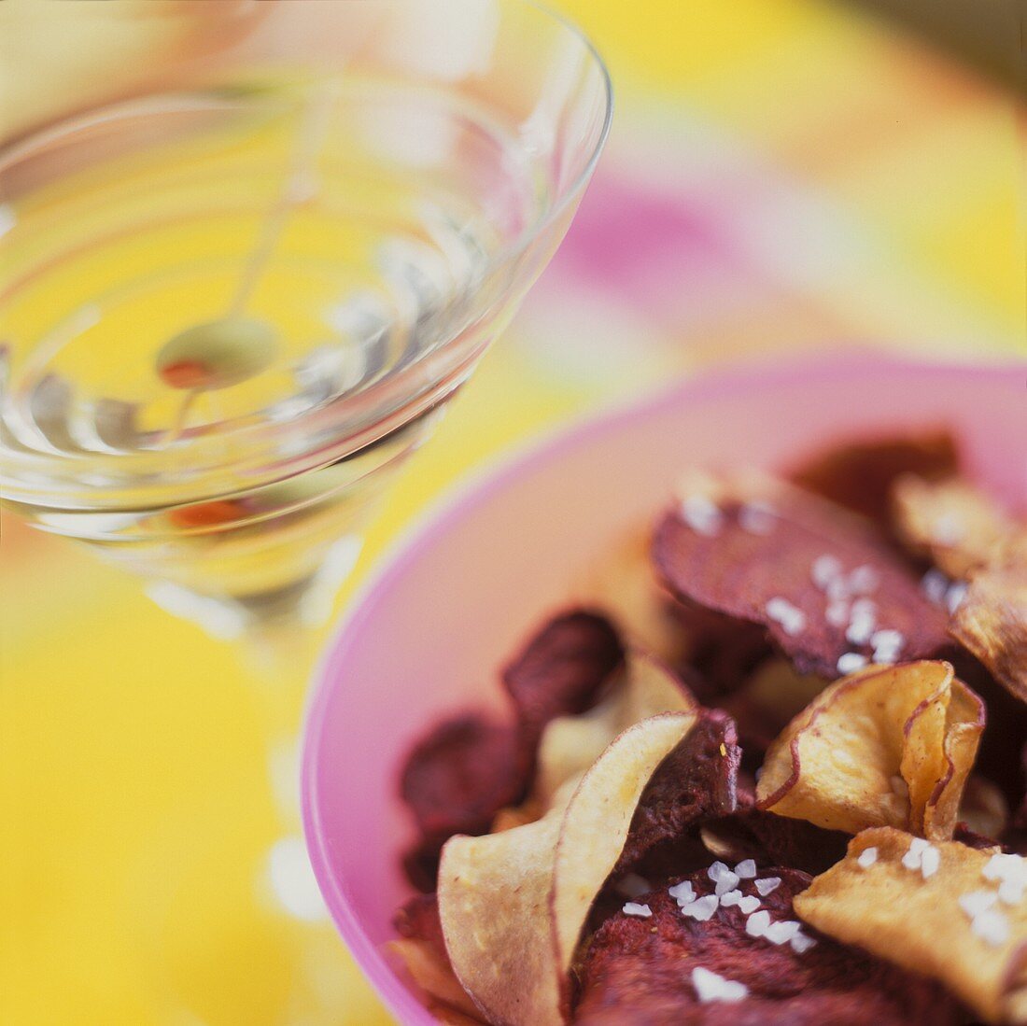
Longest visible extent of the green olive? In centimeters, please.
2.4cm

How long is it, the beetroot chip at <797, 574>?
[A] 10.3cm
[B] 5.2cm
B

how far the pale yellow chip at <879, 751> from the green olive at <217, 353>
[A] 9.0cm
[B] 15.2cm
B

Find the distance between the pale yellow chip at <879, 751> and the camera.
[A] 130.0cm
[B] 59.6cm
[C] 27.3cm
C

